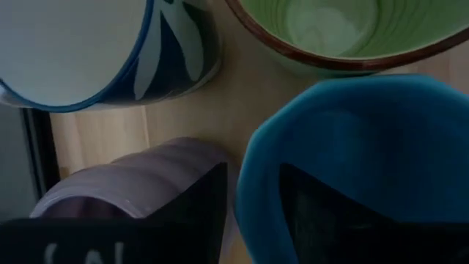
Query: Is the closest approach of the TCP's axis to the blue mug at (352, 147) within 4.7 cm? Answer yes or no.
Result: no
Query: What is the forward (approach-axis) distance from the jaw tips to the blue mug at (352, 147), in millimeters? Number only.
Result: 46
